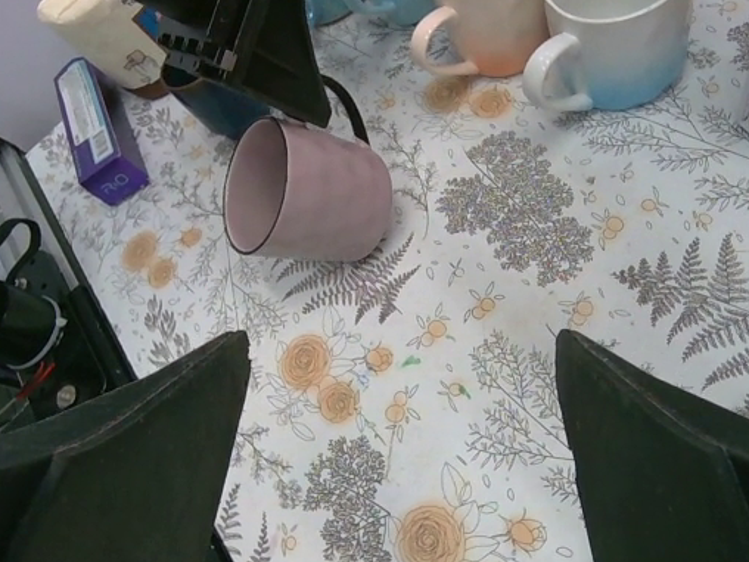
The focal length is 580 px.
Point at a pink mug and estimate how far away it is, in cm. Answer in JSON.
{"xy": [308, 192], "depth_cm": 34.6}
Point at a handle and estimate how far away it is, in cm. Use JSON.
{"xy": [561, 52], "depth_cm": 34.5}
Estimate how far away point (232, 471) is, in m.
0.392
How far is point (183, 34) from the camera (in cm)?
31.0
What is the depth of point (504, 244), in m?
0.391
